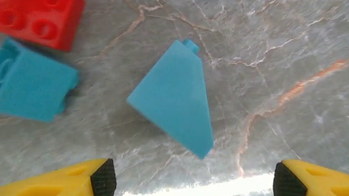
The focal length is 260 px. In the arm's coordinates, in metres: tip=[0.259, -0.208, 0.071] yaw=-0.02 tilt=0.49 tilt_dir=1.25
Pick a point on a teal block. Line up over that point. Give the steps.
Teal block: pixel (28, 79)
Where the gripper would land: (185, 149)
Gap right in the picture ~ -0.075 m
Gap up in the picture ~ 0.035 m
Picture right, in the arm's axes = (cos(yaw), sin(yaw)) = (cos(-0.02), sin(-0.02)) = (1.000, -0.020)
Picture up, in the arm's axes = (-sin(yaw), cos(yaw)) = (0.020, 1.000)
Move = gap right * picture right + gap up * picture up = -0.075 * (1.000, -0.020) + 0.035 * (0.020, 1.000) = (-0.074, 0.037) m
Goal = tip + move = (0.259, -0.208) + (-0.074, 0.037) = (0.185, -0.171) m
Distance to move = sqrt((-0.074)**2 + 0.037**2) = 0.083 m
Lined up to begin with (within 0.02 m)? 0.083 >= 0.02, so no
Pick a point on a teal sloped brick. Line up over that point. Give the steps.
Teal sloped brick: pixel (172, 99)
Where the gripper would land: (185, 149)
Gap right in the picture ~ -0.006 m
Gap up in the picture ~ 0.025 m
Picture right, in the arm's axes = (cos(yaw), sin(yaw)) = (cos(-0.02), sin(-0.02)) = (1.000, -0.020)
Picture up, in the arm's axes = (-sin(yaw), cos(yaw)) = (0.020, 1.000)
Move = gap right * picture right + gap up * picture up = -0.006 * (1.000, -0.020) + 0.025 * (0.020, 1.000) = (-0.005, 0.025) m
Goal = tip + move = (0.259, -0.208) + (-0.005, 0.025) = (0.254, -0.183) m
Distance to move = sqrt((-0.005)**2 + 0.025**2) = 0.025 m
Lined up to begin with (within 0.02 m)? 0.025 >= 0.02, so no
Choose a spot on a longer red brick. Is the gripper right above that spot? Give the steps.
Longer red brick: pixel (28, 4)
Where the gripper would land: (185, 149)
Gap right in the picture ~ -0.077 m
Gap up in the picture ~ 0.072 m
Picture right, in the arm's axes = (cos(yaw), sin(yaw)) = (cos(-0.02), sin(-0.02)) = (1.000, -0.020)
Picture up, in the arm's axes = (-sin(yaw), cos(yaw)) = (0.020, 1.000)
Move = gap right * picture right + gap up * picture up = -0.077 * (1.000, -0.020) + 0.072 * (0.020, 1.000) = (-0.076, 0.074) m
Goal = tip + move = (0.259, -0.208) + (-0.076, 0.074) = (0.183, -0.134) m
Distance to move = sqrt((-0.076)**2 + 0.074**2) = 0.106 m
Lined up (within 0.02 m)? 0.106 >= 0.02, so no
